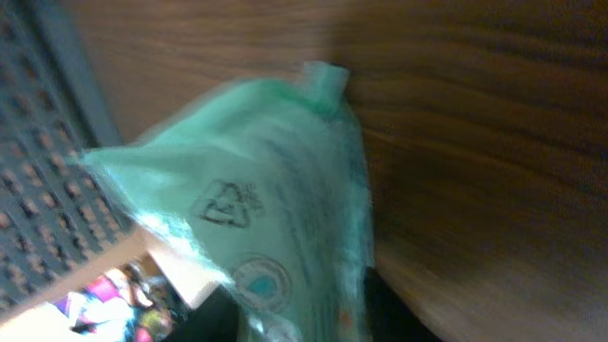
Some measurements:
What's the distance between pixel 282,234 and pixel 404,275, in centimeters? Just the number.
5.2

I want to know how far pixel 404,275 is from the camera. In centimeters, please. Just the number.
10.3

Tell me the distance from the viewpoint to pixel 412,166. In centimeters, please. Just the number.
8.2

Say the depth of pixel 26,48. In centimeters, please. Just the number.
31.7

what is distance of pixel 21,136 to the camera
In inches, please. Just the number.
13.4

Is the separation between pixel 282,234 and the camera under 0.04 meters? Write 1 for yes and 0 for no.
0

